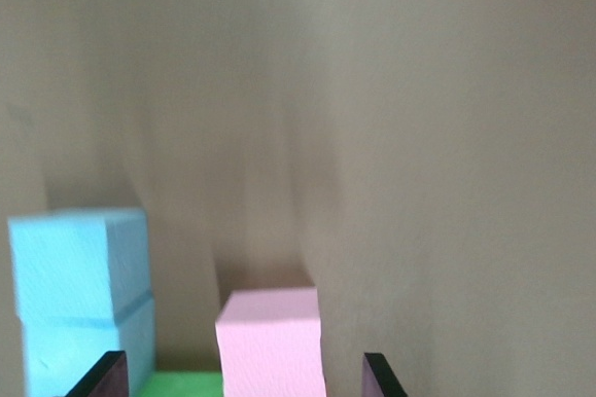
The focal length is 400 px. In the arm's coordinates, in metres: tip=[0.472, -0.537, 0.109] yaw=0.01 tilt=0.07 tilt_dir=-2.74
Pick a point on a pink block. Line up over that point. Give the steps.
Pink block: at (268, 328)
Going straight down, the gripper lands at: (256, 330)
Gap right in the image ≈ 0.006 m
Gap up in the image ≈ 0.001 m
Image right, in the arm's axes = (cos(yaw), sin(yaw)) = (cos(0.01), sin(0.01)) = (1.000, 0.010)
Image up, in the arm's axes = (-sin(yaw), cos(yaw)) = (-0.010, 1.000)
Move = gap right * image right + gap up * image up = 0.006 * (1.000, 0.010) + 0.001 * (-0.010, 1.000) = (0.006, 0.001) m
Goal = tip + move = (0.472, -0.537) + (0.006, 0.001) = (0.478, -0.536) m
Length of the move = sqrt(0.006^2 + 0.001^2) = 0.006 m
Lined up to begin with (within 0.02 m)? 0.006 < 0.02, so yes
